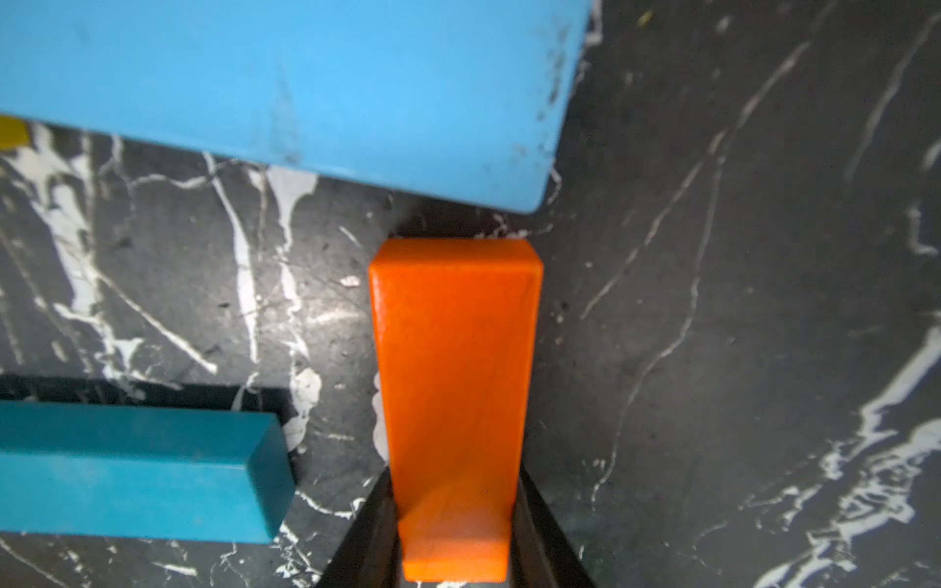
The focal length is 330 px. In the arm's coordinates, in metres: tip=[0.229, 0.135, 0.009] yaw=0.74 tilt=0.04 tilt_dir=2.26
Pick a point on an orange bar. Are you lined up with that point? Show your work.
Orange bar: pixel (442, 407)
Spot straight below the gripper: (460, 485)
Error right in the image ≈ -0.004 m
Error up in the image ≈ 0.040 m
Image right, in the arm's axes = (cos(yaw), sin(yaw)) = (cos(0.74), sin(0.74)) = (0.738, 0.674)
Image up, in the arm's axes = (-sin(yaw), cos(yaw)) = (-0.674, 0.738)
Move = error right * image right + error up * image up = -0.004 * (0.738, 0.674) + 0.040 * (-0.674, 0.738) = (-0.030, 0.027) m
New position = tip + move = (0.229, 0.135) + (-0.030, 0.027) = (0.199, 0.162) m
Length of the move = sqrt((-0.030)^2 + 0.027^2) = 0.040 m
Lined up (within 0.02 m)? 0.040 >= 0.02, so no
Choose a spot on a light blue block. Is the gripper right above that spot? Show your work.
Light blue block: pixel (103, 470)
Spot straight below the gripper: (460, 485)
Error right in the image ≈ -0.080 m
Error up in the image ≈ 0.022 m
Image right, in the arm's axes = (cos(yaw), sin(yaw)) = (cos(0.74), sin(0.74)) = (0.738, 0.674)
Image up, in the arm's axes = (-sin(yaw), cos(yaw)) = (-0.674, 0.738)
Move = error right * image right + error up * image up = -0.080 * (0.738, 0.674) + 0.022 * (-0.674, 0.738) = (-0.074, -0.038) m
New position = tip + move = (0.229, 0.135) + (-0.074, -0.038) = (0.155, 0.097) m
Length of the move = sqrt((-0.074)^2 + (-0.038)^2) = 0.083 m
Lined up (within 0.02 m)? 0.083 >= 0.02, so no
